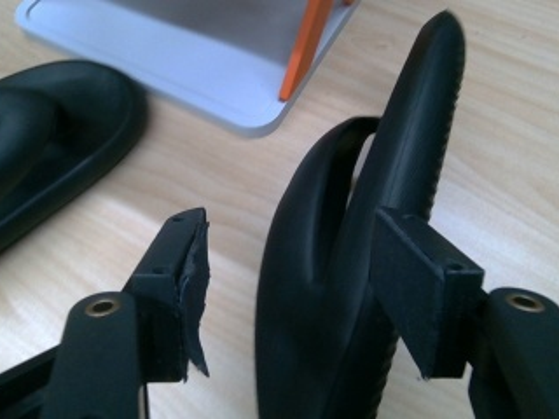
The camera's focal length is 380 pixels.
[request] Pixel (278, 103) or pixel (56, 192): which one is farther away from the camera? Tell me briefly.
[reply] Pixel (278, 103).
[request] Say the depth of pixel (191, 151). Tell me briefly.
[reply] Pixel (191, 151) sits about 26.1 centimeters away.
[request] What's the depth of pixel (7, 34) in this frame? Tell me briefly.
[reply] Estimated at 30.4 centimeters.
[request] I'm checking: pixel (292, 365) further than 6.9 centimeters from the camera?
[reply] Yes.
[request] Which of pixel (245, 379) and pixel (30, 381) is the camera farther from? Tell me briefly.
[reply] Pixel (245, 379), I'd say.
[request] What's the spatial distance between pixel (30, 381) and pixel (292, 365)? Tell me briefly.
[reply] Just about 8.0 centimeters.
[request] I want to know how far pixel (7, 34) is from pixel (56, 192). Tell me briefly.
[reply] About 18.0 centimeters.
